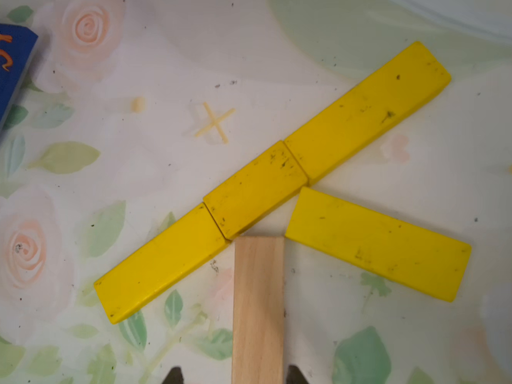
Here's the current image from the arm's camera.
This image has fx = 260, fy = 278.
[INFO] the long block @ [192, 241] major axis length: 9 cm.
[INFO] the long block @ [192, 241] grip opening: 3 cm.
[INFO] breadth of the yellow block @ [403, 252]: 3 cm.
